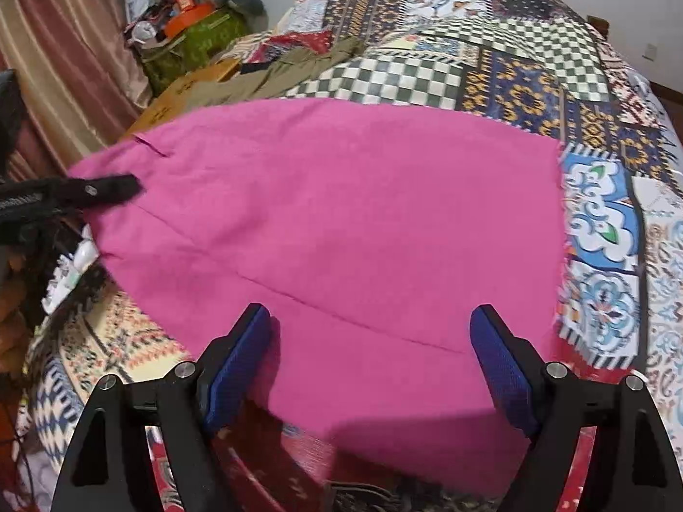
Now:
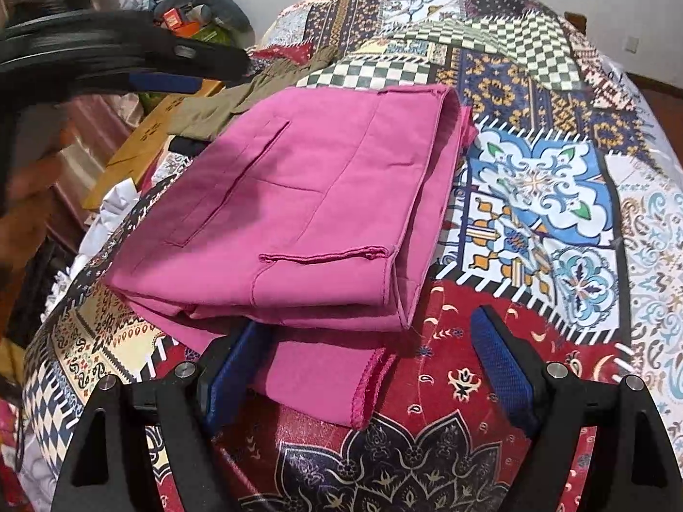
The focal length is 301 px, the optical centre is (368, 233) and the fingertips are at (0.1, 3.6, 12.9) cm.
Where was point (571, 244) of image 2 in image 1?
[598, 268]
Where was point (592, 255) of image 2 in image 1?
[616, 280]
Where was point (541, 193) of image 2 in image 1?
[569, 211]
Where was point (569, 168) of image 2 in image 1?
[598, 187]
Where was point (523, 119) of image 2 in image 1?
[553, 130]
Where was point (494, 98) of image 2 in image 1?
[525, 106]
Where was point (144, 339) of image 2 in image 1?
[165, 363]
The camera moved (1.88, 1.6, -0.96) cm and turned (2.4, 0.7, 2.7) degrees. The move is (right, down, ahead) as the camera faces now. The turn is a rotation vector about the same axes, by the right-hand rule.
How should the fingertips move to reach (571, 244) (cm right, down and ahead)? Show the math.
Match in image 1: (598, 268)
Lens distortion: too large to triangulate
Estimated depth ≈ 17.8 cm
Right of the camera ≈ 14.4 cm
Down from the camera ≈ 0.8 cm
From the fingertips = (right, down, depth) - fingertips = (14.4, 0.8, 17.8) - (0.1, 3.6, 12.9) = (14.3, -2.8, 4.9) cm
Is that point where the fingertips would close? no
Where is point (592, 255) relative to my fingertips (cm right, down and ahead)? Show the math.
Match in image 1: (616, 280)
Lens distortion: too large to triangulate
Estimated depth ≈ 16.8 cm
Right of the camera ≈ 15.8 cm
Down from the camera ≈ 1.6 cm
From the fingertips = (right, down, depth) - fingertips = (15.8, 1.6, 16.8) - (0.1, 3.6, 12.9) = (15.7, -2.0, 3.9) cm
Is that point where the fingertips would close? no
